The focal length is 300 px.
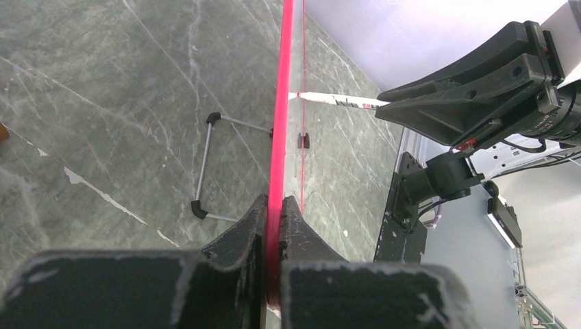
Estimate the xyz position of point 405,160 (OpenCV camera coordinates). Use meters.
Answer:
(0.270, -0.013, 0.685)

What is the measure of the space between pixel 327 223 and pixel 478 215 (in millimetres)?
578

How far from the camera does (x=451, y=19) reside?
64.6 centimetres

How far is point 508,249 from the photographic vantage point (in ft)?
2.823

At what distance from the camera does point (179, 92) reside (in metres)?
0.409

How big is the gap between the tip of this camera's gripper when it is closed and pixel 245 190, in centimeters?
27.1

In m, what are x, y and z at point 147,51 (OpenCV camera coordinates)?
(-0.195, -0.157, 0.402)

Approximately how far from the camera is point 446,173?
54.1 centimetres

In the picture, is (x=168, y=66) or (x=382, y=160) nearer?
(x=168, y=66)

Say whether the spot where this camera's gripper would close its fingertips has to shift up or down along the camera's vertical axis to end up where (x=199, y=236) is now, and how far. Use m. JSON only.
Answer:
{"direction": "down", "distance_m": 0.066}

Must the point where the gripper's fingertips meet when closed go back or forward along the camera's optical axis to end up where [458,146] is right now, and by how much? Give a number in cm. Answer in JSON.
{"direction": "forward", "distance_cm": 13.5}

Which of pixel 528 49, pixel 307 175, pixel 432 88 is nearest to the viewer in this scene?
pixel 528 49

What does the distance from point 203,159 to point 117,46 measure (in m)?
0.182

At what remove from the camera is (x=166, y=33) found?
1.418 feet

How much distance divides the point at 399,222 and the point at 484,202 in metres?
0.469

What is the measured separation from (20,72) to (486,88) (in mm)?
445

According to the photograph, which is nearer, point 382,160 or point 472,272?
point 382,160

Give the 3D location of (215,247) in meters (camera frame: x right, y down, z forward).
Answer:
(-0.021, 0.023, 0.084)

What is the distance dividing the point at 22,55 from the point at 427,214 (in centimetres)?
72.0

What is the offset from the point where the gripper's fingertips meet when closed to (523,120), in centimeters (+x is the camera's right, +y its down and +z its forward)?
(19.0, -5.4, 8.1)

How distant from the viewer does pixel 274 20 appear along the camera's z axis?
601 mm

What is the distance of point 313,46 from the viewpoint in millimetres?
651

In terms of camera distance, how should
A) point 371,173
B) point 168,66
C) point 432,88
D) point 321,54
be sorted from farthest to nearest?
point 321,54, point 371,173, point 168,66, point 432,88

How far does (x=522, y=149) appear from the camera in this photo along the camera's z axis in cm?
47.3

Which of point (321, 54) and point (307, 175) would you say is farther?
point (321, 54)

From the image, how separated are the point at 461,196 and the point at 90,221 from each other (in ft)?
1.868

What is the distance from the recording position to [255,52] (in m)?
0.530
